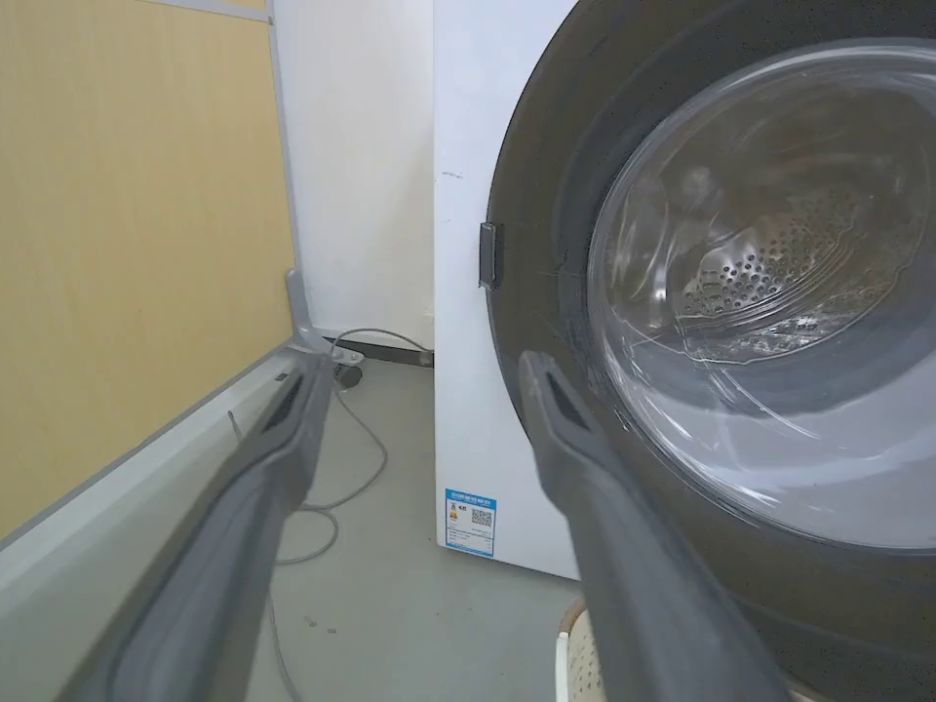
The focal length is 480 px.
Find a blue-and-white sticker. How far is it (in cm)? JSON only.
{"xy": [471, 510], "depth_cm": 62.7}
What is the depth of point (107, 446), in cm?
77.6
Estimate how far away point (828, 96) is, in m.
0.343
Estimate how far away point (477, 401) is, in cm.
54.9
